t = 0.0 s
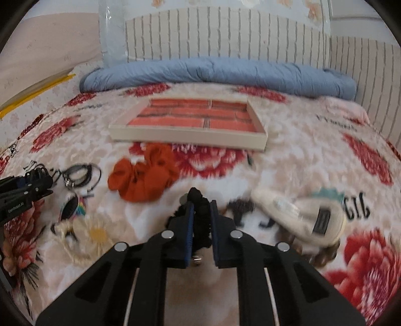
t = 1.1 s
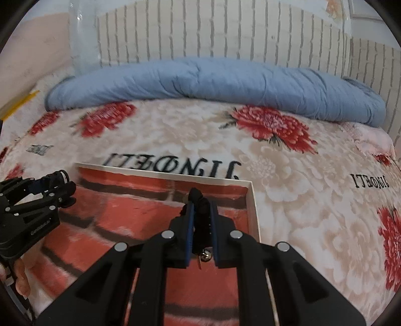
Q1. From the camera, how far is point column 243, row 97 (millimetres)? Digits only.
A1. 501

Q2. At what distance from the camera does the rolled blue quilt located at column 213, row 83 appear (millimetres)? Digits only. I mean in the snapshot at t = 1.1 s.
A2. 493

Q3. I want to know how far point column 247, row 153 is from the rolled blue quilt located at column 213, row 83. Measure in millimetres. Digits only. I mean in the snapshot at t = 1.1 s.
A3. 328

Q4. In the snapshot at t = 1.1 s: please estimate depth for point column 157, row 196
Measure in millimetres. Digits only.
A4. 230

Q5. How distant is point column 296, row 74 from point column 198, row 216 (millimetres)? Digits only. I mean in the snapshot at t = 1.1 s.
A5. 700

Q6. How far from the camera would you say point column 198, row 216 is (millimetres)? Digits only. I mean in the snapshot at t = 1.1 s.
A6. 114

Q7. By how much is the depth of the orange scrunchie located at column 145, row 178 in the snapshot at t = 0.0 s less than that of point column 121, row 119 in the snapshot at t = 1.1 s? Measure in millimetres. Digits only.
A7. 263

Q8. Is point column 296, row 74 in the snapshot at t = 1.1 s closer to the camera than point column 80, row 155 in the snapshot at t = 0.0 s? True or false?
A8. False

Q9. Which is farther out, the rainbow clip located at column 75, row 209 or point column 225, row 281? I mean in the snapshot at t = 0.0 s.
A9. rainbow clip located at column 75, row 209

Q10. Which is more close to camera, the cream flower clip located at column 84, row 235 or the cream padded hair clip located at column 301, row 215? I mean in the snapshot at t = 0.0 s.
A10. cream flower clip

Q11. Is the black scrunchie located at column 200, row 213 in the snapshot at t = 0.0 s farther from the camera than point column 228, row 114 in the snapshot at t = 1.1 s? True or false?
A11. False

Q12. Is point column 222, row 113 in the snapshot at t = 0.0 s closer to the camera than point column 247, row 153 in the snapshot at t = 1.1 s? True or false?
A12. False

